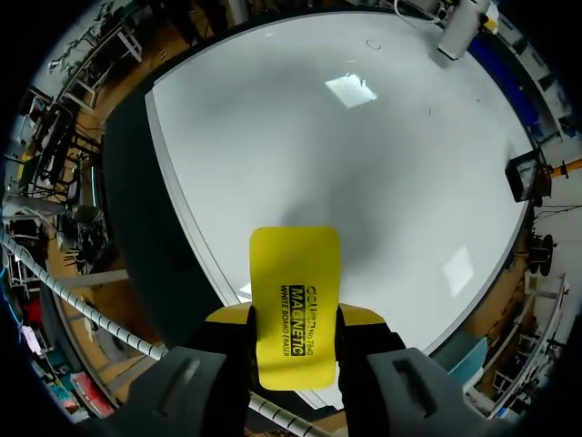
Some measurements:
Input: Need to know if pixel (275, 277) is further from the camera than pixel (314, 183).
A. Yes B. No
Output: B. No
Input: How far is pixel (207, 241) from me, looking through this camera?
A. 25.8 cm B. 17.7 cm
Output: B. 17.7 cm
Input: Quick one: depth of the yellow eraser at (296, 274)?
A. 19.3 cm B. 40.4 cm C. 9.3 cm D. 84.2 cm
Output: C. 9.3 cm
